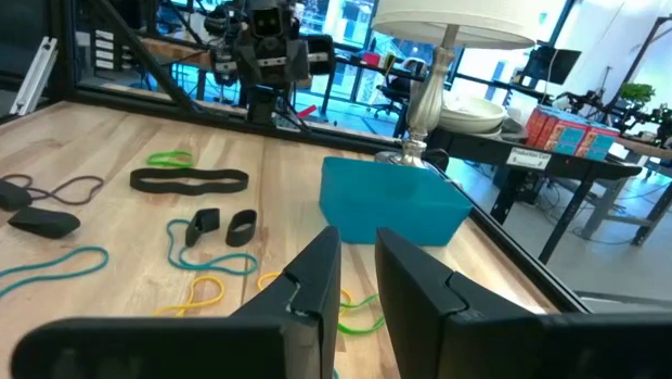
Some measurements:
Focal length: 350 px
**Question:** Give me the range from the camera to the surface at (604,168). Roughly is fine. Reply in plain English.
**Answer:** Seen from the camera, the surface at (604,168) lies at a depth of 148 centimeters.

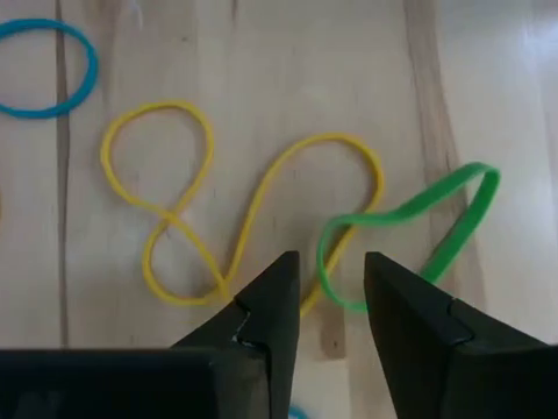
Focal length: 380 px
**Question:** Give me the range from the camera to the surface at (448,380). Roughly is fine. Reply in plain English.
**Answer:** Seen from the camera, the surface at (448,380) lies at a depth of 6 centimeters.

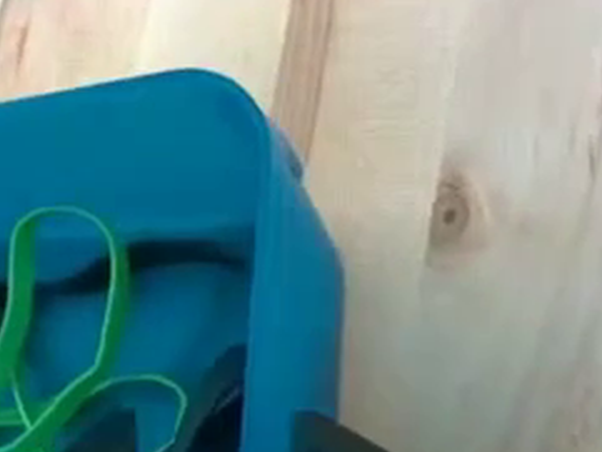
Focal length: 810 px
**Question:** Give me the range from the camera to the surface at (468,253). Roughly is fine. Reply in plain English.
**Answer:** Seen from the camera, the surface at (468,253) lies at a depth of 19 centimeters.

